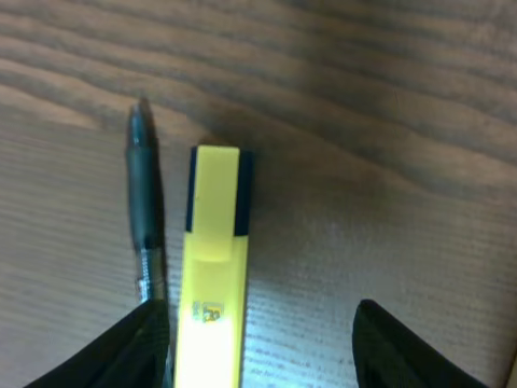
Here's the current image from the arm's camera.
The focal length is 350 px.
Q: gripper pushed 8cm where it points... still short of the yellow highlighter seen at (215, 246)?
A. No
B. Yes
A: A
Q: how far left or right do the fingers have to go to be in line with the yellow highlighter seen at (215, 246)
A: 0.6in to the left.
